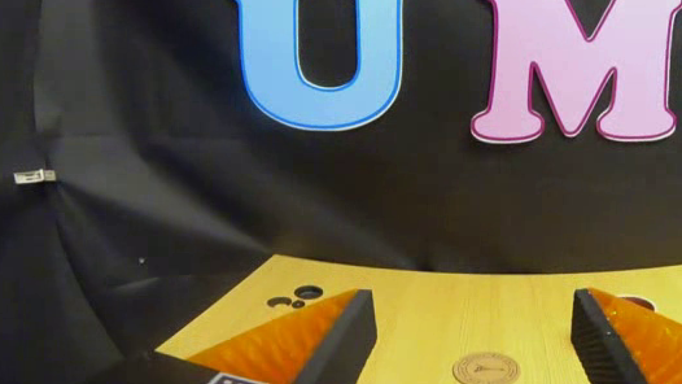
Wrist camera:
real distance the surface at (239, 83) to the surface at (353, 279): 17.5 inches
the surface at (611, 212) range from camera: 24.6 inches
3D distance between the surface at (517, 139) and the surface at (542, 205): 5.9 inches
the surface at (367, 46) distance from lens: 23.6 inches
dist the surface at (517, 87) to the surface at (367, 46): 9.7 inches
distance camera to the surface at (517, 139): 23.9 inches
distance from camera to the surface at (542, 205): 25.8 inches
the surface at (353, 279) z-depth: 30.9 inches
